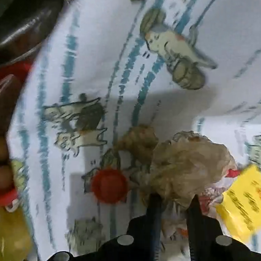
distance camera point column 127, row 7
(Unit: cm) 9.7 cm
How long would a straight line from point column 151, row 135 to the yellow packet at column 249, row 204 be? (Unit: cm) 10.8 cm
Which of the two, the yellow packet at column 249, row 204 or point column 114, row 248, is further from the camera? the yellow packet at column 249, row 204
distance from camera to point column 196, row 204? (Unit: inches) 4.1 in
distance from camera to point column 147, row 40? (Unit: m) 0.121 m
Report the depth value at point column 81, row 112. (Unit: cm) 15.2 cm
